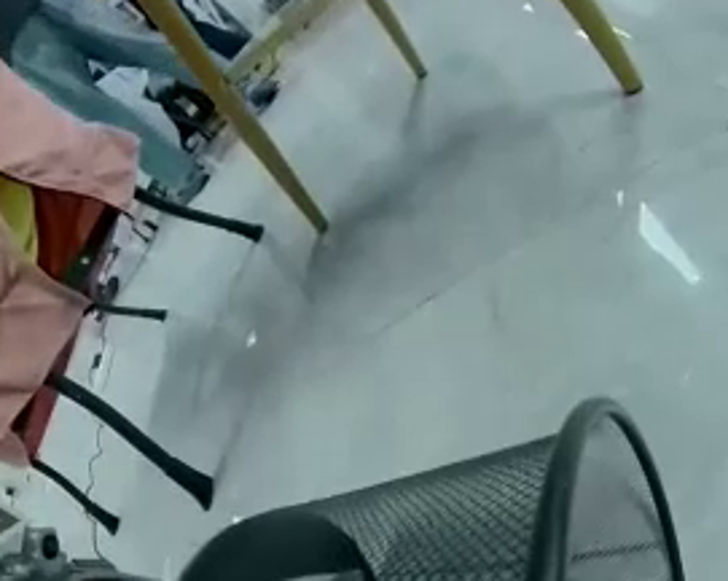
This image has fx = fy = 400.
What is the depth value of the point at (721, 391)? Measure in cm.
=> Roughly 20.8 cm.
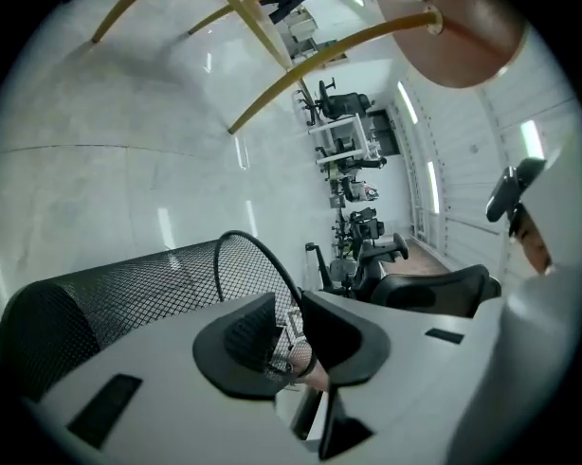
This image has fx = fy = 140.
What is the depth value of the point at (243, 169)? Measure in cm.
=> Roughly 47.2 cm.
